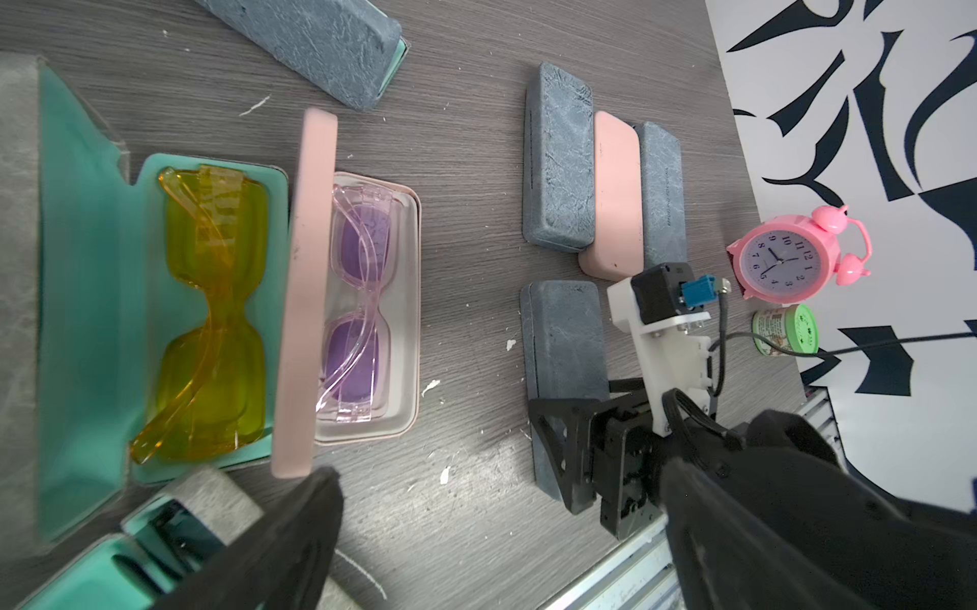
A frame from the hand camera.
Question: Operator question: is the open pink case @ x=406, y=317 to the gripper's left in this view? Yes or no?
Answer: Yes

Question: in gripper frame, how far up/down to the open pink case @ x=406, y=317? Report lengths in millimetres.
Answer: Down: 40 mm

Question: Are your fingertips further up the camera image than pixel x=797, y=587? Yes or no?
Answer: Yes

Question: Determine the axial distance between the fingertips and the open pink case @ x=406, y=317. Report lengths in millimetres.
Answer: About 154 mm

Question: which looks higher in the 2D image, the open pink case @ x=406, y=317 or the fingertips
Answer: The open pink case @ x=406, y=317

